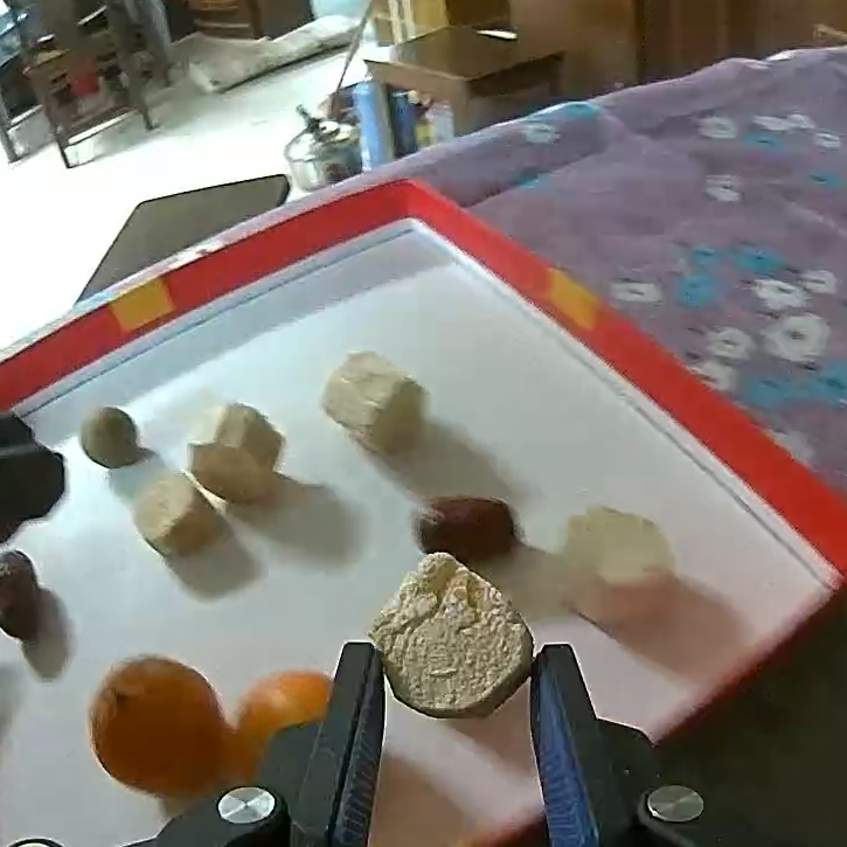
To have a horizontal scan of the image reach the pale chunk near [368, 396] only after the brown fruit near [160, 734], should it begin at the left or right edge? Answer: Left.
Is the brown fruit near [160, 734] neither left of the centre nor in the exact middle of the photo? Answer: No.
If pixel rows were numbered from the bottom of the photo upward, which of the brown fruit near [160, 734] or the pale chunk would sit on a higher-numbered row? Answer: The pale chunk.
